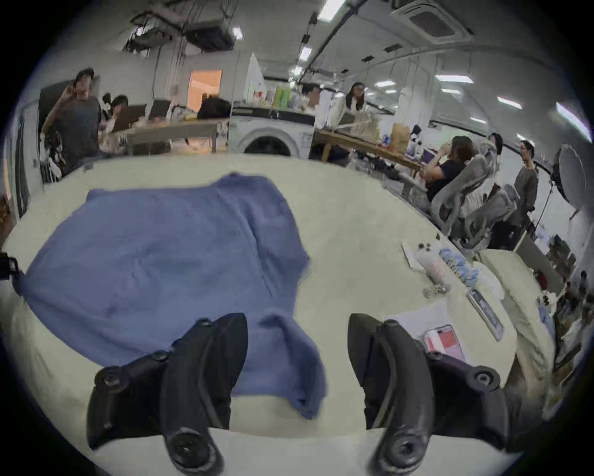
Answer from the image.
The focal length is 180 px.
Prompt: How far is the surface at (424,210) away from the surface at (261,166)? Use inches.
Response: The surface at (424,210) and the surface at (261,166) are 43.7 inches apart.

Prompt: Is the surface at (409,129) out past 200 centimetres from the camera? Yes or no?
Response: No

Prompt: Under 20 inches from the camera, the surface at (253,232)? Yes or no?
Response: Yes

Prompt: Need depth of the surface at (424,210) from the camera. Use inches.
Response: Relative to the camera, the surface at (424,210) sits at a depth of 40.4 inches.

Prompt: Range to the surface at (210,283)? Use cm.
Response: In camera coordinates, the surface at (210,283) has a depth of 20.0 centimetres.

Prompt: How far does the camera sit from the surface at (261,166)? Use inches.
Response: Seen from the camera, the surface at (261,166) lies at a depth of 25.7 inches.

